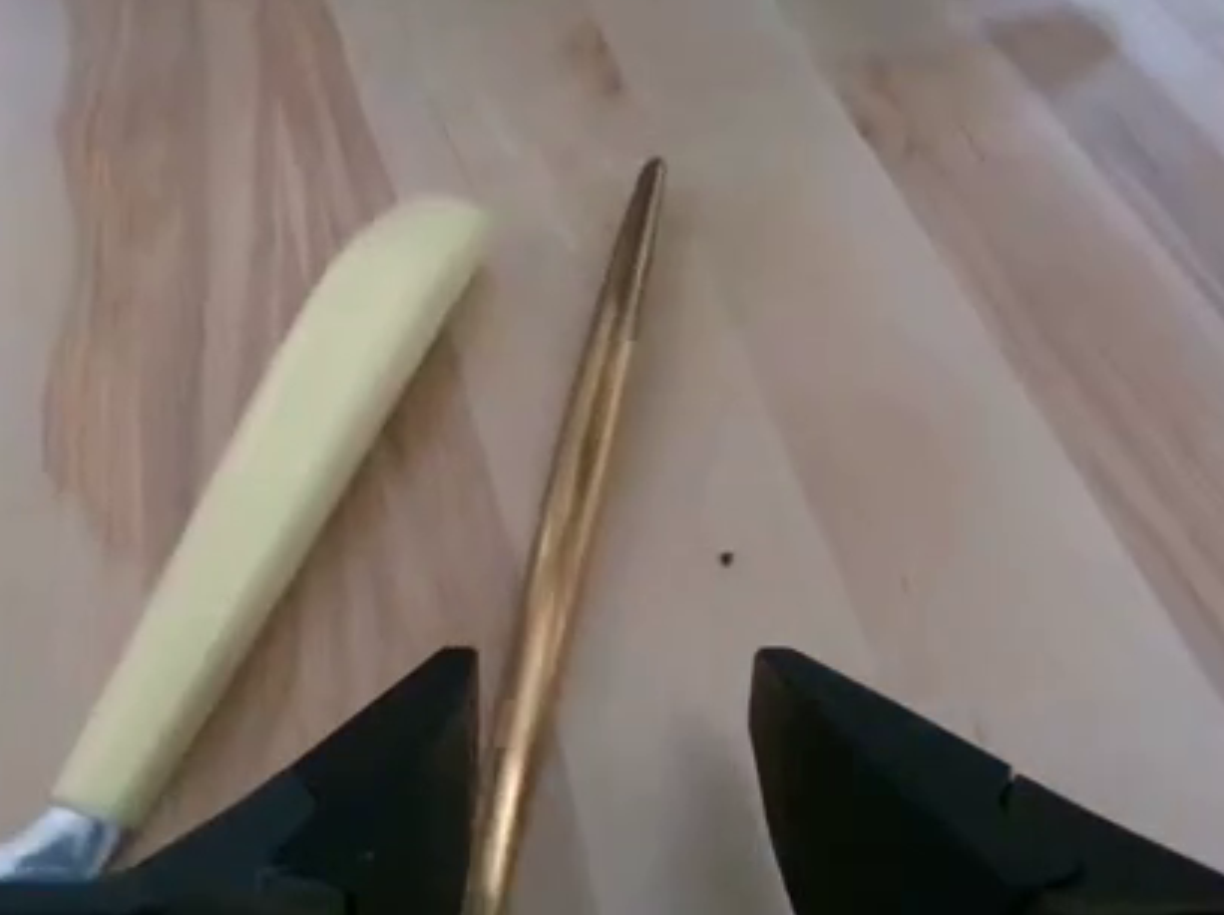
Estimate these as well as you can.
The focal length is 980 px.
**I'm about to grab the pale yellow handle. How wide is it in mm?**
15 mm.

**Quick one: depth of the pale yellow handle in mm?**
143 mm.

